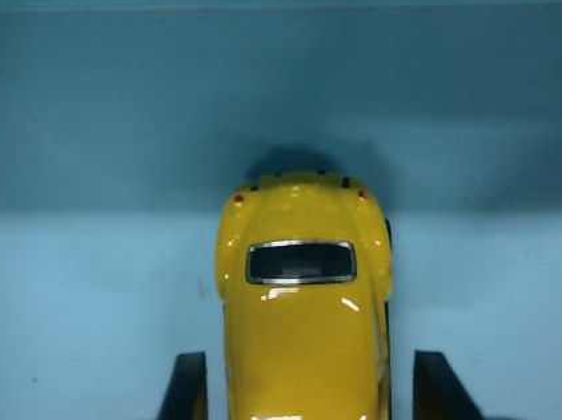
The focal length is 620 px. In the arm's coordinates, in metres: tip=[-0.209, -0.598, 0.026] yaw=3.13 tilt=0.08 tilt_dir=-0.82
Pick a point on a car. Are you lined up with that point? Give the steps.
Car: pixel (304, 238)
Going straight down, the gripper lands at: (310, 391)
Gap right in the image ≈ -0.001 m
Gap up in the image ≈ 0.041 m
Image right, in the arm's axes = (cos(yaw), sin(yaw)) = (cos(3.13), sin(3.13)) = (-1.000, 0.012)
Image up, in the arm's axes = (-sin(yaw), cos(yaw)) = (-0.012, -1.000)
Move = gap right × image right + gap up × image up = -0.001 × (-1.000, 0.012) + 0.041 × (-0.012, -1.000) = (0.001, -0.041) m
Target = tip + move = (-0.209, -0.598) + (0.001, -0.041) = (-0.208, -0.639) m
Length of the move = √(0.001² + (-0.041)²) = 0.041 m
Lined up (within 0.02 m)? 0.041 ≥ 0.02, so no
